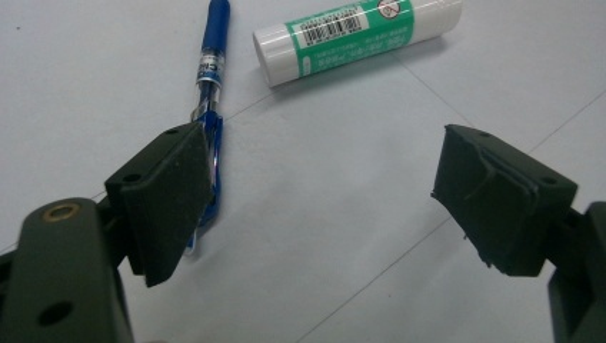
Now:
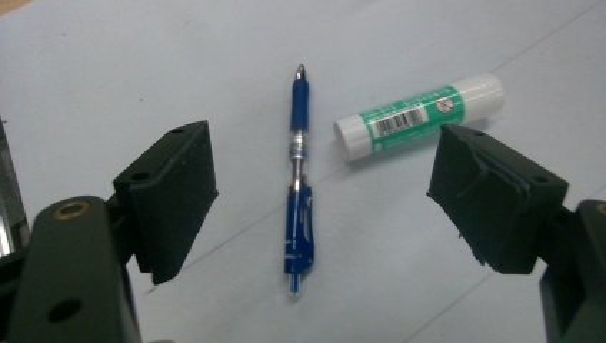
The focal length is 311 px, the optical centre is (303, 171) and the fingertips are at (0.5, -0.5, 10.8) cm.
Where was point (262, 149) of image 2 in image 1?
[167, 79]
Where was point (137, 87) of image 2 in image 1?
[11, 16]
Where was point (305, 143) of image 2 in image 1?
[217, 66]
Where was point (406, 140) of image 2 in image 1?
[343, 56]
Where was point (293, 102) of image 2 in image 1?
[208, 21]
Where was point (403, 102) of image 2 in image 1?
[339, 8]
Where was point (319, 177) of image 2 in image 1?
[236, 109]
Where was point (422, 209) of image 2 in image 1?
[364, 144]
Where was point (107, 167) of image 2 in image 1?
out of view
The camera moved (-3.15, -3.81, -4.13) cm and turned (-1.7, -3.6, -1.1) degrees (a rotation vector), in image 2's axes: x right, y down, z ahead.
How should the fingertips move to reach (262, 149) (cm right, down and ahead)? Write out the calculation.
Match in image 1: (167, 79)
Lens distortion: small
With the camera's turn undone = (167, 79) rotated by (1.7, 3.6, 1.1) degrees = (190, 69)
Shift in y = 69 - 149 = -80 px
Pixels from centre = 69 - 171 = -102 px
Depth = (focal length * move down - pixels from centre * move ahead) / shift = (311 * (-3.81) - (-102) * (-4.13)) / (-80) = (-1184.91 - 421.26) / (-80) = -1606.17 / (-80) = 20.1 cm
Right of the camera = (x - centre x) * depth / focal length = (262 - 303) * 20.1 / 311 = -2.6 cm
Down from the camera = (y - centre y) * depth / focal length = (149 - 171) * 20.1 / 311 = -1.4 cm
From the fingertips = (right, down, depth) - fingertips = (-2.6, -1.4, 20.1) - (0.5, -0.5, 10.8) = (-3.1, -0.9, 9.3) cm
Would closing now pinch that exact spot? no
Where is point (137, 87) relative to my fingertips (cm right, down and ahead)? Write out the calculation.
Match in image 1: (11, 16)
Lens distortion: small
With the camera's turn undone = (11, 16) rotated by (1.7, 3.6, 1.1) degrees = (45, 8)
Shift in x = 45 - 137 = -92 px
Pixels from centre = 45 - 303 = -258 px
Depth = (focal length * move right - pixels from centre * move ahead) / shift = (311 * (-3.15) - (-258) * (-4.13)) / (-92) = (-979.65 - 1065.54) / (-92) = -2045.19 / (-92) = 22.2 cm
Right of the camera = (x - centre x) * depth / focal length = (137 - 303) * 22.2 / 311 = -11.8 cm
Down from the camera = (y - centre y) * depth / focal length = (87 - 171) * 22.2 / 311 = -6.0 cm
From the fingertips = (right, down, depth) - fingertips = (-11.8, -6.0, 22.2) - (0.5, -0.5, 10.8) = (-12.3, -5.5, 11.4) cm
Would closing now pinch that exact spot? no
